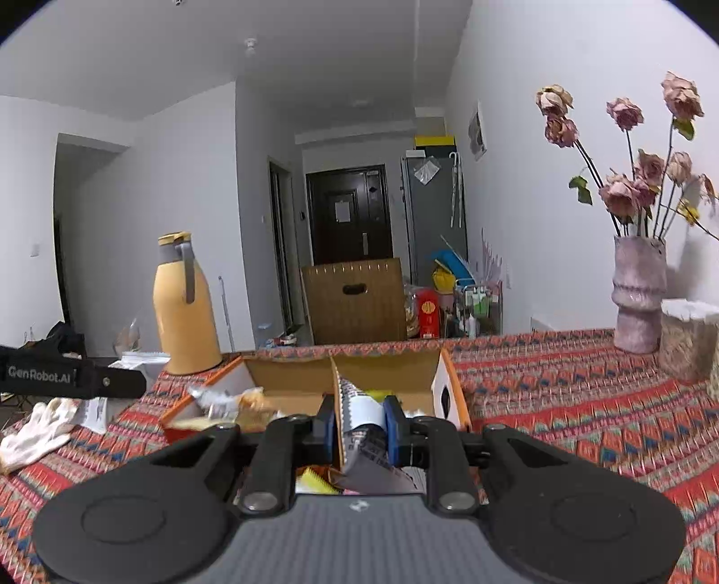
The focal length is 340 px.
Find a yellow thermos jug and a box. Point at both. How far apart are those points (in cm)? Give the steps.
Yellow thermos jug: pixel (180, 294), depth ≈ 62.6 cm
Box: pixel (355, 301), depth ≈ 127.8 cm
Offset in the image plane ≈ 35.7 cm
Depth offset = 127.8 - 62.6 = 65.2 cm
Straight-line distance = √(offset in the image plane² + depth offset²) = √(35.7² + 65.2²) = 74.3 cm
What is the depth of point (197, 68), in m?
1.964
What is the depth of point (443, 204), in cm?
291.1
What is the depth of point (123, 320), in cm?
303.8
